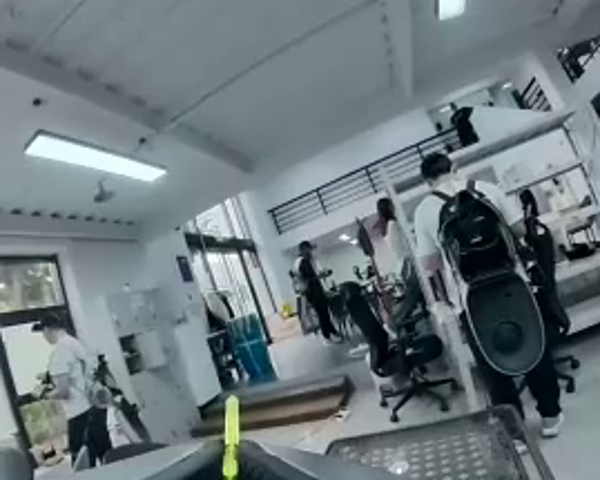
Between pixel [157, 313] and pixel [192, 148], the one that lies farther from the camera is pixel [157, 313].
Looking through the camera, pixel [237, 217] is about 20.9 ft away.
The picture puts pixel [152, 244] at a depth of 15.7 ft.
The depth of pixel [188, 59] is 6.9 ft.
The distance of pixel [237, 217] from pixel [192, 148] is about 11.5 ft.
Pixel [157, 313] and pixel [188, 59] are 9.2 ft apart.
The depth of pixel [306, 41] is 7.9 ft.
